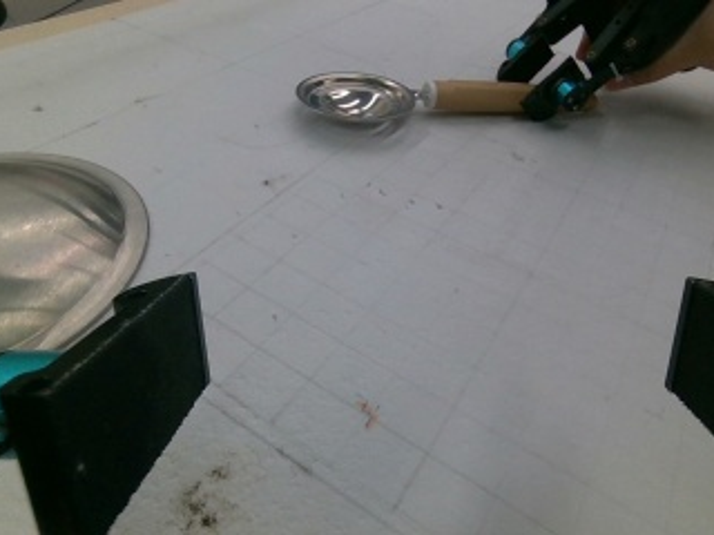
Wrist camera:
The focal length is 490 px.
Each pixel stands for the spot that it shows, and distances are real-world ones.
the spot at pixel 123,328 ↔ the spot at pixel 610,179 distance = 278 millimetres
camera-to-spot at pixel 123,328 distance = 70 millimetres
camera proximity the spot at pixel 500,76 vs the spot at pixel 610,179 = the spot at pixel 610,179
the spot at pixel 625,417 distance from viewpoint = 165 millimetres
